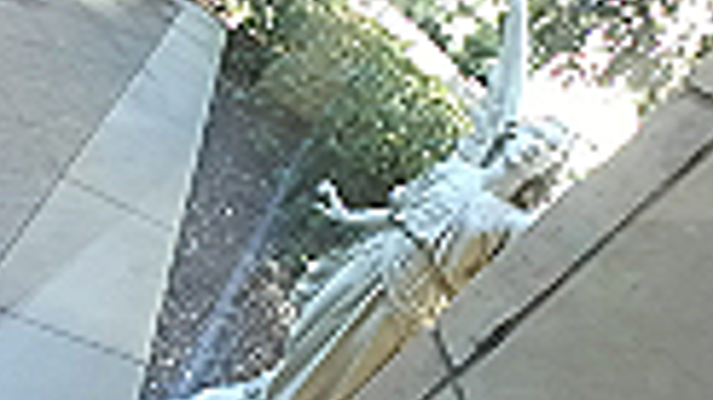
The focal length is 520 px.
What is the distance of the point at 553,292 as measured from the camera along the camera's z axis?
521 millimetres

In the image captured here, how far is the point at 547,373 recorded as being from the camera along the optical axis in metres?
0.484

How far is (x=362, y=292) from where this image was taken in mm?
1053

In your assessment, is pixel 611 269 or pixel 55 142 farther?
pixel 55 142

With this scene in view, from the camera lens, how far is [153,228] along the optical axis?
202.0cm

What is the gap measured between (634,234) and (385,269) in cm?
59.6

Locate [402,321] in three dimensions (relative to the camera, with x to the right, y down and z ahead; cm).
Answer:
(9.1, 23.9, 102.2)

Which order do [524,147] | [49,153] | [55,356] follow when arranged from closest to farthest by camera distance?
[524,147] → [55,356] → [49,153]

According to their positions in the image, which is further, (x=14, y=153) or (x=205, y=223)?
(x=205, y=223)

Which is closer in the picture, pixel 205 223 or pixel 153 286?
pixel 153 286

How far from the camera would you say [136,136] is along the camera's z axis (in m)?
2.411

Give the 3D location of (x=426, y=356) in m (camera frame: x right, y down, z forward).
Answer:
(0.083, 0.187, 0.621)

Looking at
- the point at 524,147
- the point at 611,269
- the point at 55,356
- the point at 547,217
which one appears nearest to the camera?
the point at 611,269

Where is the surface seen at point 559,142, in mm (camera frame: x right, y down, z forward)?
(383, -110, 978)

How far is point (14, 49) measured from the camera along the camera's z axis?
226.7 centimetres

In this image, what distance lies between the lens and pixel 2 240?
5.266 ft

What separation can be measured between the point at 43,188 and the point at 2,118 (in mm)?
347

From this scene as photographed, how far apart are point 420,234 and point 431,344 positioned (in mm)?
403

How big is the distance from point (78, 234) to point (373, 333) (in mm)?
1259

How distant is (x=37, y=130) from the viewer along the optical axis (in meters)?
2.037

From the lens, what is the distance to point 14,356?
1294 mm

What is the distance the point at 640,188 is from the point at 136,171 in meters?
2.116

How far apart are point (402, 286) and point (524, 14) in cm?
59.4
